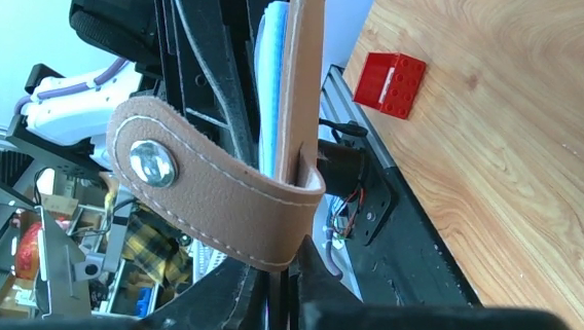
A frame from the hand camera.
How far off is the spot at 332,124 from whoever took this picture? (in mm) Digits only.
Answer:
572
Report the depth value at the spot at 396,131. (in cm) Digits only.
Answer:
49.8
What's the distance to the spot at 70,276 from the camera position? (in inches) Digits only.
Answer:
32.4
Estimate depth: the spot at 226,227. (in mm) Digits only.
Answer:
86
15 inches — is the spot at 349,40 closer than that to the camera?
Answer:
no
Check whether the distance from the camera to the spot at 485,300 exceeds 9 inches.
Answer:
yes
